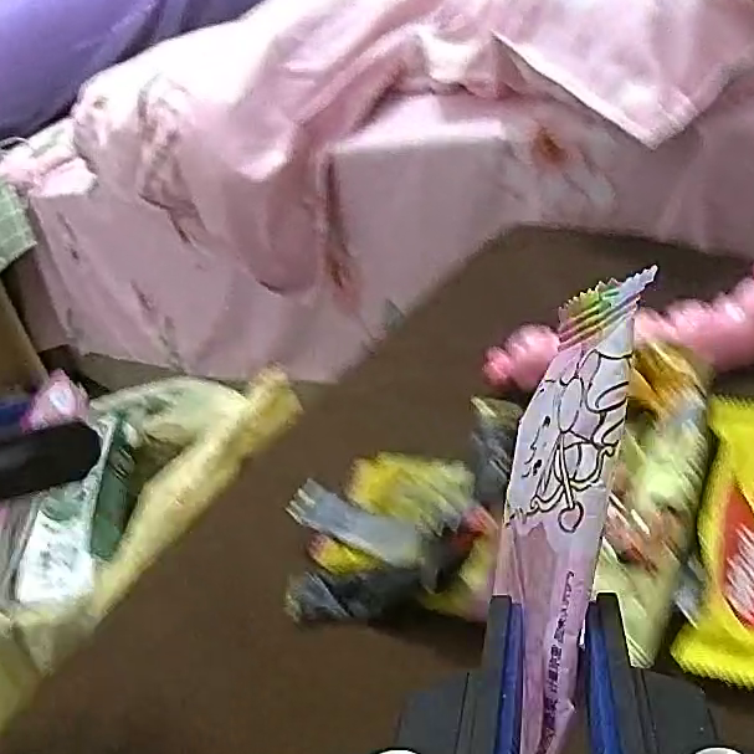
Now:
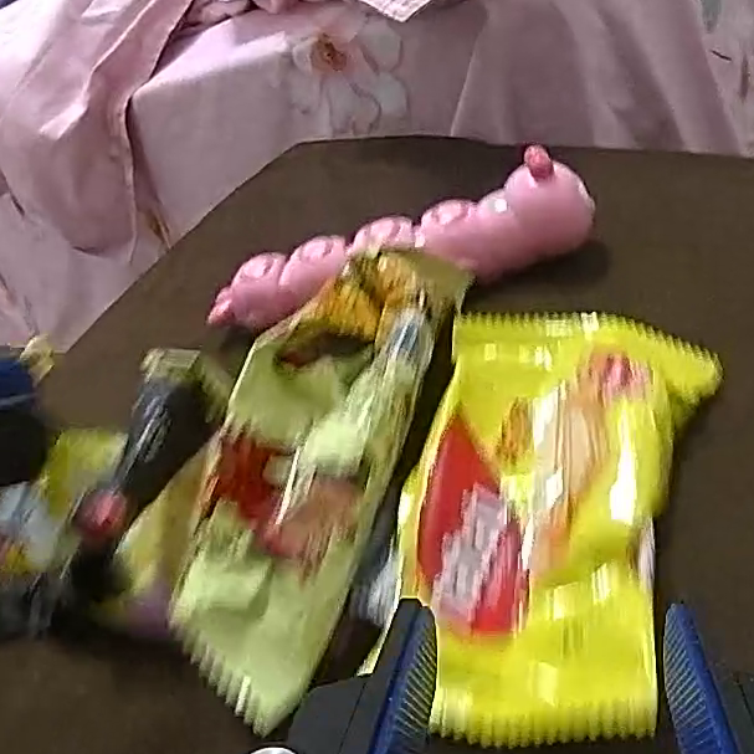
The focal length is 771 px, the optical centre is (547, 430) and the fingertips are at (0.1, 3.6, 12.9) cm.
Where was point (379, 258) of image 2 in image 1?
[661, 352]
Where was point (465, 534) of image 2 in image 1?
[740, 558]
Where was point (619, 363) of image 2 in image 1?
out of view
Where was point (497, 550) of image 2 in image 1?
out of view
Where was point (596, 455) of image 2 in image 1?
out of view
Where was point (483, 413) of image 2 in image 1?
[744, 473]
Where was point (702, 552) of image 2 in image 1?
out of view
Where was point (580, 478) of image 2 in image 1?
out of view
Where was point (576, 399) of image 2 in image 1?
out of view
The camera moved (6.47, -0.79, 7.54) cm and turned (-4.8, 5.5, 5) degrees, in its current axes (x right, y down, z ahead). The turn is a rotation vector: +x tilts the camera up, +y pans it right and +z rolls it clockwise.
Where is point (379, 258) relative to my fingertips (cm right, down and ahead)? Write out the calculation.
Same point in image 1: (661, 352)
Lens distortion: small
With the camera's turn undone = (661, 352) rotated by (4.8, -5.5, -5) degrees = (577, 281)
Shift in x = 577 - 379 = 198 px
Pixels from centre = 577 - 547 = 30 px
Depth = (focal length * move right - pixels from centre * move ahead) / shift = (771 * 6.47 - 30 * 7.54) / 198 = (4988.37 - 226.2) / 198 = 4762.17 / 198 = 24.1 cm
Right of the camera ~ -5.4 cm
Down from the camera ~ -5.5 cm
From the fingertips = (right, down, depth) - fingertips = (-5.4, -5.5, 24.1) - (0.1, 3.6, 12.9) = (-5.5, -9.1, 11.2) cm
If I closed now, would that point be between the fingertips? no
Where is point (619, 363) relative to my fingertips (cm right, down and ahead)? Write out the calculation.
Same point in image 1: out of view, so can't triangulate
Estimated depth ~ 20.9 cm
Right of the camera = (x - centre x) * depth / focal length = (619 - 547) * 20.9 / 771 = 2.0 cm
Down from the camera = (y - centre y) * depth / focal length = (363 - 430) * 20.9 / 771 = -1.8 cm
From the fingertips = (right, down, depth) - fingertips = (2.0, -1.8, 20.9) - (0.1, 3.6, 12.9) = (1.9, -5.4, 8.0) cm
If I closed now, would that point be between the fingertips? no
